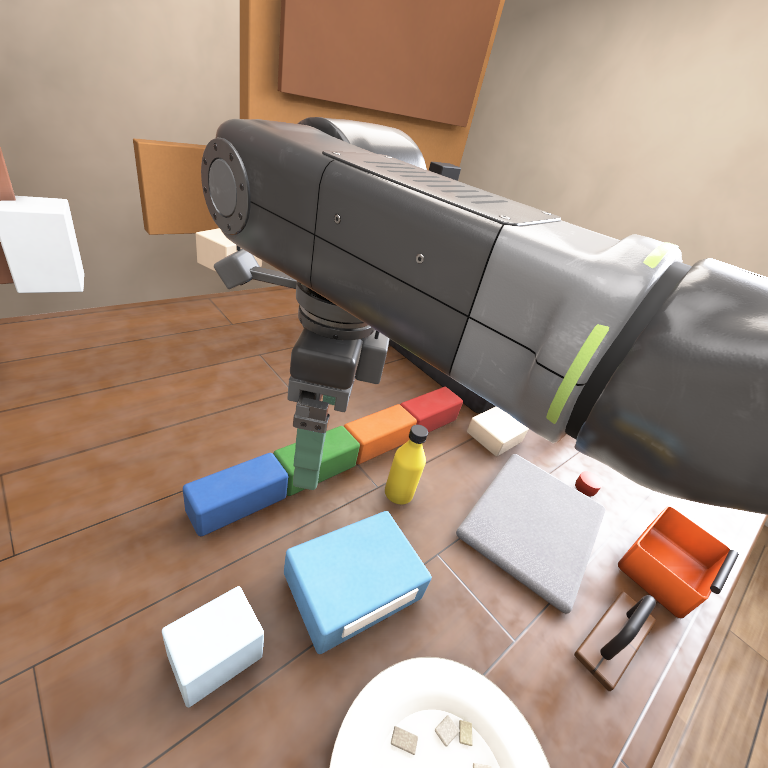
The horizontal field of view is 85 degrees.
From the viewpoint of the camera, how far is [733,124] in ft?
5.463

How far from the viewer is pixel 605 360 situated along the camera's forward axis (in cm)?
11.9

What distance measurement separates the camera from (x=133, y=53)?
147.0 centimetres

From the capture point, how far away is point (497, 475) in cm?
73.9

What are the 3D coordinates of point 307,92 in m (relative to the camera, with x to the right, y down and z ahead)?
(-0.219, -0.833, 1.198)

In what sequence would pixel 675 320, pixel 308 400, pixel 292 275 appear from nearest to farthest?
pixel 675 320 < pixel 292 275 < pixel 308 400

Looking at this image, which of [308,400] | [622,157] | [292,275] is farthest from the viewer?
[622,157]

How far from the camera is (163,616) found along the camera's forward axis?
0.471 meters

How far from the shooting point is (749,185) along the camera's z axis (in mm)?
1674

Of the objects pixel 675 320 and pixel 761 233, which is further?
pixel 761 233

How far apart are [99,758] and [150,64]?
1.965 metres

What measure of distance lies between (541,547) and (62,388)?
82.8 cm

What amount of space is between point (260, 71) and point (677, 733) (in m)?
2.136

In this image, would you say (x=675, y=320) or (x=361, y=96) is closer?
(x=675, y=320)

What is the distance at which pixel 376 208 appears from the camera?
159 mm

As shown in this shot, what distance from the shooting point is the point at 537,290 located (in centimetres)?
12.7

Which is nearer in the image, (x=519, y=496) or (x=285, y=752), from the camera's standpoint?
(x=285, y=752)

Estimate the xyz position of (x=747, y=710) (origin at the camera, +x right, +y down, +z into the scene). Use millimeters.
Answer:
(1074, 965, 1239)

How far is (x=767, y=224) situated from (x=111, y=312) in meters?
2.298

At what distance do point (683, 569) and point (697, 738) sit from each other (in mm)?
921

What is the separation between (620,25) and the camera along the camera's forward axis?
1.860 metres

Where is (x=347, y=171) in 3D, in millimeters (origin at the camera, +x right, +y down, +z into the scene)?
(-15, -85, 169)

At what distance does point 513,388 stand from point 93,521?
1.989 feet
